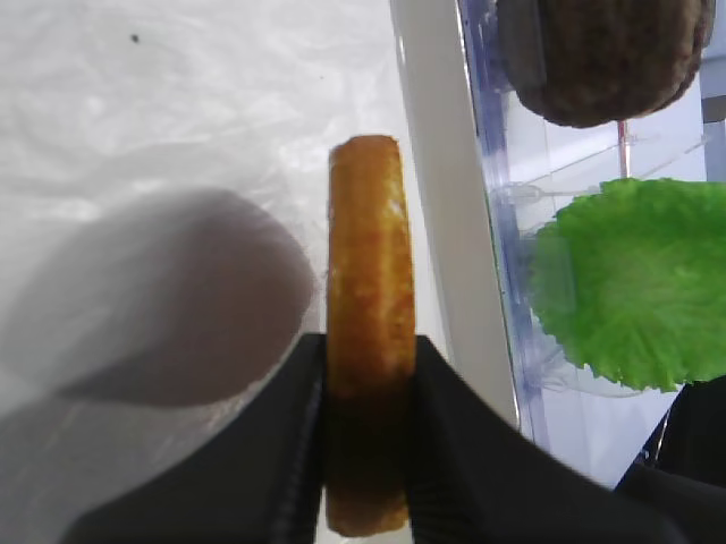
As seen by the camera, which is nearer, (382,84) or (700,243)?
(382,84)

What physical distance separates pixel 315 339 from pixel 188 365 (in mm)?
71

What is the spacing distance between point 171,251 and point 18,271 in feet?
0.127

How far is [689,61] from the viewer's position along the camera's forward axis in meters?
0.220

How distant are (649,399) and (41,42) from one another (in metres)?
0.485

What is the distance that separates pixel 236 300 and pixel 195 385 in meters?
0.028

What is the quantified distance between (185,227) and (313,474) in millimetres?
96

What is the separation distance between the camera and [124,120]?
0.503 feet

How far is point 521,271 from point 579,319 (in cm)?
3.9

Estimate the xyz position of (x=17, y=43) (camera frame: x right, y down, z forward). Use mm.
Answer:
(-84, -49, 136)

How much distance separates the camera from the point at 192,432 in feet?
0.553

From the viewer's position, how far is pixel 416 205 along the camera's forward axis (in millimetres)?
237

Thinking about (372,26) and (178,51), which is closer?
(178,51)

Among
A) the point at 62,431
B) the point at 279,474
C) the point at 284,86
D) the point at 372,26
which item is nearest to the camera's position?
the point at 279,474

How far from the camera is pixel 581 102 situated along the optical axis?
24.9 centimetres

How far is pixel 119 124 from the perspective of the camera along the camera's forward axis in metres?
0.153

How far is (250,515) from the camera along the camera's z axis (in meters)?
0.056

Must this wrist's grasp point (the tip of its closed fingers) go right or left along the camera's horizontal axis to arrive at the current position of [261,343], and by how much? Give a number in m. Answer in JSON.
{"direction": "left", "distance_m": 0.035}

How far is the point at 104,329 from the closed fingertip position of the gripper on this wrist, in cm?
7.7

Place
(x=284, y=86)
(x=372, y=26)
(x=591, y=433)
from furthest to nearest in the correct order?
(x=591, y=433) > (x=372, y=26) > (x=284, y=86)

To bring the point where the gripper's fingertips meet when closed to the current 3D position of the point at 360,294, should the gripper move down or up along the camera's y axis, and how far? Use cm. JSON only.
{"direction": "up", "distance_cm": 1.9}

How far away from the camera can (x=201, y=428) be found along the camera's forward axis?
0.171m

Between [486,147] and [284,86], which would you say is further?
[486,147]

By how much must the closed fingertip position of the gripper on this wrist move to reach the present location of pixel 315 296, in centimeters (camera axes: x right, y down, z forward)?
(-1.9, -1.0, 7.9)

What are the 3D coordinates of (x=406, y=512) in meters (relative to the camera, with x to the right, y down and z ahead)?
(0.008, 0.052, 0.109)

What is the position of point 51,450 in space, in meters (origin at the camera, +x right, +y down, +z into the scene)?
(-0.079, 0.052, 0.142)

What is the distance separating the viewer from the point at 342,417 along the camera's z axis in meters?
0.100
